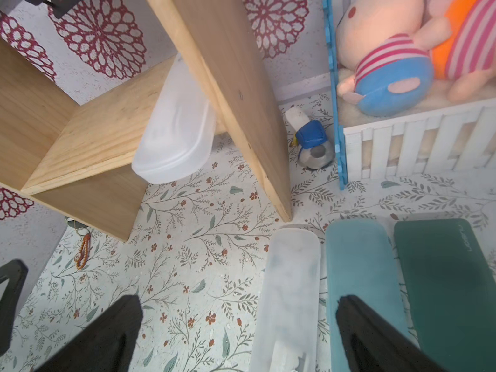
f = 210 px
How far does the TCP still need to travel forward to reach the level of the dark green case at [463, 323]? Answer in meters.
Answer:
It's 0.065 m.
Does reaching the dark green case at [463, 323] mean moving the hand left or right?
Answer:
Confirmed: right.
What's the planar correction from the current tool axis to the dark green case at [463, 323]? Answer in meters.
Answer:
The gripper should go 0.210 m right and 0.109 m down.
